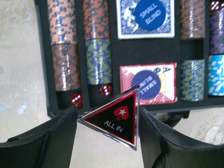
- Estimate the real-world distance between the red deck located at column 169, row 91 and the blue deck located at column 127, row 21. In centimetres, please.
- approximately 13.0 cm
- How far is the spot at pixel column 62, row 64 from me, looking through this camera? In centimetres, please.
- approximately 22.4 cm
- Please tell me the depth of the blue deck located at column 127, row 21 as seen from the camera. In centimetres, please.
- approximately 23.1 cm
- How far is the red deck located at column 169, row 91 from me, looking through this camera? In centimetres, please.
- approximately 24.6 cm
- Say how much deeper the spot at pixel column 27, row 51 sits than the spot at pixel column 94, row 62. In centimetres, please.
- approximately 5.7 cm
